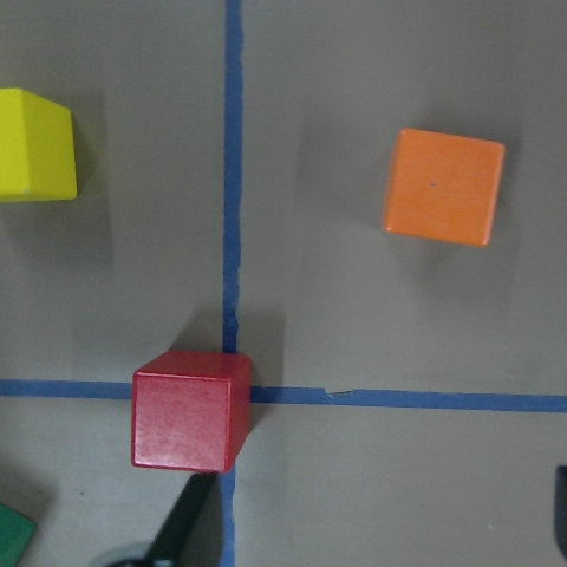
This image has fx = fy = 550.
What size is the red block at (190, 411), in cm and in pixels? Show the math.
Actual size ≈ 6.4 cm
Edge pixels: (188, 469), (193, 351)
Apparent size = sqrt((193 - 188)^2 + (469 - 351)^2) = 118 px
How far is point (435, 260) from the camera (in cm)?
30.9
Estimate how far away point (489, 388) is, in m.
0.316
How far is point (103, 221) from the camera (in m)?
0.308
